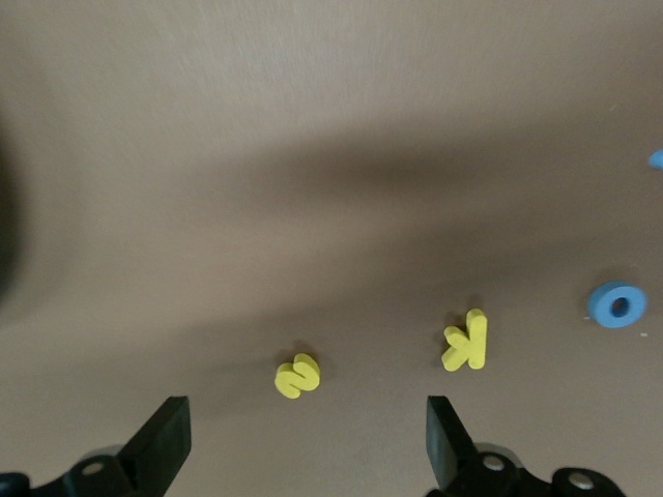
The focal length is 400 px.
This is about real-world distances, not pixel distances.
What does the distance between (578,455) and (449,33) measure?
25.0 centimetres

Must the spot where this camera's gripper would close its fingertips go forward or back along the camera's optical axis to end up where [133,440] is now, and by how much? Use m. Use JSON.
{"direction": "back", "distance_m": 0.047}

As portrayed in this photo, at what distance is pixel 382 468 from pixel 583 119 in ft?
0.724

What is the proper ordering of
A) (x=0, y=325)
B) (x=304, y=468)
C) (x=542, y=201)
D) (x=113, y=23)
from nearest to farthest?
(x=113, y=23)
(x=542, y=201)
(x=0, y=325)
(x=304, y=468)

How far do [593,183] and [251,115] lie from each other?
0.526ft

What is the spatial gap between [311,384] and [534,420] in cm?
13.3

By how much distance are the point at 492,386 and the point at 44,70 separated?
0.269 meters

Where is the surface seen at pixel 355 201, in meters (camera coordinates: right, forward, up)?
(0.010, 0.190, 0.024)

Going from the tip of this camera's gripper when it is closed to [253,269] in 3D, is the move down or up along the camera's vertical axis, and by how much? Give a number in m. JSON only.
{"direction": "up", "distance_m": 0.054}

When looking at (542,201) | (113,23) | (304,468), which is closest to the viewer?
(113,23)

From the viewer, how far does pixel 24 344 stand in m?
0.217

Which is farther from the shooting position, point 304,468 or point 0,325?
point 304,468

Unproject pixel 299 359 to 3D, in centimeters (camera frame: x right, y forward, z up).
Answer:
(-1.9, 21.7, -5.8)

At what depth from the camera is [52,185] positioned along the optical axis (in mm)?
187

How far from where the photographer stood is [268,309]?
0.210 m

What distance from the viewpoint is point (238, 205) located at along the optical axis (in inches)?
7.51

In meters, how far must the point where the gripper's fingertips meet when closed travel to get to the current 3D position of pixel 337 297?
0.059

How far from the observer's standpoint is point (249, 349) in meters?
0.218

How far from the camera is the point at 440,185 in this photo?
187mm

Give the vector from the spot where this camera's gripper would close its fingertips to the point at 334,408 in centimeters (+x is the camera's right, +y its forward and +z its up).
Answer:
(1.0, 6.7, -2.8)

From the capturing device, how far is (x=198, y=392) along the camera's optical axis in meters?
0.228

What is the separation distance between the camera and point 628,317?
0.668ft

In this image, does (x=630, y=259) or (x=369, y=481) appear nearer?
(x=630, y=259)

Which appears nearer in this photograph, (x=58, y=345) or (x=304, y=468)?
(x=58, y=345)

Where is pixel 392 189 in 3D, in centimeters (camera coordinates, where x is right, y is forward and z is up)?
(2.7, 18.8, 3.0)

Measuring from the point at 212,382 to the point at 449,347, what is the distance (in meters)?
0.133

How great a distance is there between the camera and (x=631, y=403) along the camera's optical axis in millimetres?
230
